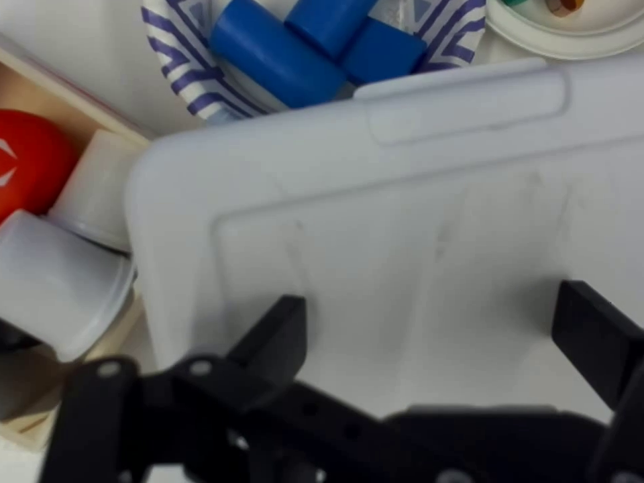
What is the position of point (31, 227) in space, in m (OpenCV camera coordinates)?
(-0.104, -0.005, 0.178)

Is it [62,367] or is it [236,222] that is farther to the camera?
[62,367]

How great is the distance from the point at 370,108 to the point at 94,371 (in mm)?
96

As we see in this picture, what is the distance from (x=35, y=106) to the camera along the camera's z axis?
0.751 ft

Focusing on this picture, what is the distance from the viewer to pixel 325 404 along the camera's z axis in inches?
3.49

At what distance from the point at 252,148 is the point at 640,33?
0.23 metres

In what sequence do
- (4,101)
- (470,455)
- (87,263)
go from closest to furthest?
(470,455) < (87,263) < (4,101)

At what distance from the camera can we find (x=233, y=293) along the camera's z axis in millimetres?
147

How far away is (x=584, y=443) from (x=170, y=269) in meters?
0.11

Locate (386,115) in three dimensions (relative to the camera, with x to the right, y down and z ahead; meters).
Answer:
(0.018, -0.035, 0.138)

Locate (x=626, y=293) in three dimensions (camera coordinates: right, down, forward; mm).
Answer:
(98, 17, 157)

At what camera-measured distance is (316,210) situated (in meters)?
0.14

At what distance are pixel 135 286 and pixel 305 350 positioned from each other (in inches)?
3.21

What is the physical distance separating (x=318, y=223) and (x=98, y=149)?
0.369 ft

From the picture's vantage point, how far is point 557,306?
0.16 meters

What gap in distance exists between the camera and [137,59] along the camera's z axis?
9.30 inches

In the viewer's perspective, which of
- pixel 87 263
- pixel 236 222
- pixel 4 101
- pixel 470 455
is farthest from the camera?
pixel 4 101

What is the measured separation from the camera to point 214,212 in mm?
142

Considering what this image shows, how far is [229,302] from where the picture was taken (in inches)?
5.81

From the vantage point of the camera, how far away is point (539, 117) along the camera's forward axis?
0.460 feet

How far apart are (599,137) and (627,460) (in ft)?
0.33

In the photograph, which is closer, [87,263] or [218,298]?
[218,298]
